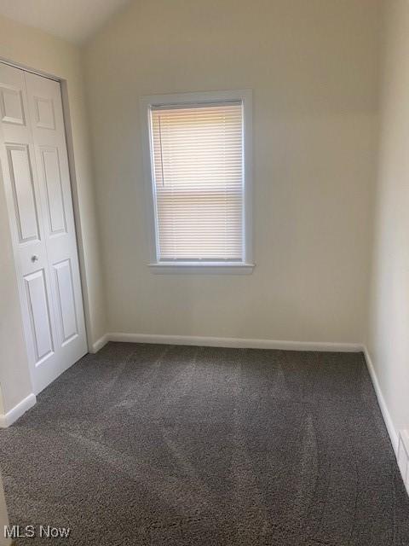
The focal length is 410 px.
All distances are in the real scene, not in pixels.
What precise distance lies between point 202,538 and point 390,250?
6.03ft

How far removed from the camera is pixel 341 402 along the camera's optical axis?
2.64 metres

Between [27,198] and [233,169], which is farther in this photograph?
[233,169]

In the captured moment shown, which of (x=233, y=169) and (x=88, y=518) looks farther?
(x=233, y=169)

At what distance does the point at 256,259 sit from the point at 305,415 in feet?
4.26

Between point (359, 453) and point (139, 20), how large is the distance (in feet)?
10.8

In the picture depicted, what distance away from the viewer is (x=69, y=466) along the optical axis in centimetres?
213

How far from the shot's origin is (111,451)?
223 centimetres

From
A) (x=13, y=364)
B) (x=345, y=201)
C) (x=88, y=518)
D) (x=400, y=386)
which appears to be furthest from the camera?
(x=345, y=201)

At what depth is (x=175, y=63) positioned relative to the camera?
10.2 feet

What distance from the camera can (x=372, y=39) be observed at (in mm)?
2814

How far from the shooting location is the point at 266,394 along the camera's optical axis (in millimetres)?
2764

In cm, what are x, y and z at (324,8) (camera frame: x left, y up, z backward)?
(-83, 184, -283)

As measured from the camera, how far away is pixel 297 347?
3.42 meters

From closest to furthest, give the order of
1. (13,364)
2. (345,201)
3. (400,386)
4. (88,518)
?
(88,518)
(400,386)
(13,364)
(345,201)

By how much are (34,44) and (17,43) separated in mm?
173

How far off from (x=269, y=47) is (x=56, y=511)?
3.15m

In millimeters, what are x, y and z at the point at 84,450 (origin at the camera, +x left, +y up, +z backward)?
(660, -974, -2248)

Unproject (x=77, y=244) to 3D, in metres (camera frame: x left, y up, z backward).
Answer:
(1.02, 0.23, -3.29)

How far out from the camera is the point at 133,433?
2383mm

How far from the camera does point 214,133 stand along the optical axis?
10.5 feet

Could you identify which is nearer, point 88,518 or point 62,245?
point 88,518

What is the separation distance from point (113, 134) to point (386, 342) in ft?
8.38
